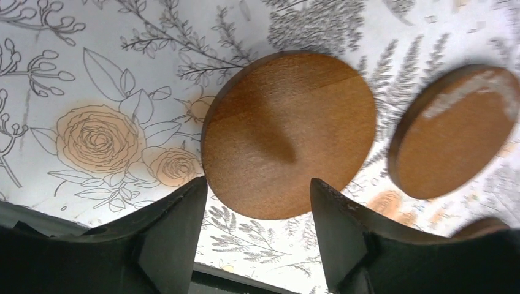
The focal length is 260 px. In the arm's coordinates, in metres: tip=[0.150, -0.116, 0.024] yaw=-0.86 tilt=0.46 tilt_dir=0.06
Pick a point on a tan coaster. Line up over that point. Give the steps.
Tan coaster: pixel (455, 125)
Where the gripper would land: (253, 174)
Gap right in the image: about 0.150 m
Gap up in the image: about 0.013 m
Image right, in the arm's axes = (cos(yaw), sin(yaw)) = (cos(-0.86), sin(-0.86)) = (0.652, -0.758)
Image up, in the arm's axes = (-sin(yaw), cos(yaw)) = (0.758, 0.652)
Move = gap right * image right + gap up * image up = 0.150 * (0.652, -0.758) + 0.013 * (0.758, 0.652) = (0.108, -0.105) m
Goal = tip + move = (0.150, -0.116) + (0.108, -0.105) = (0.258, -0.221) m
Length of the move = sqrt(0.108^2 + (-0.105)^2) = 0.151 m
Lined up to begin with (within 0.02 m)? 0.151 >= 0.02, so no
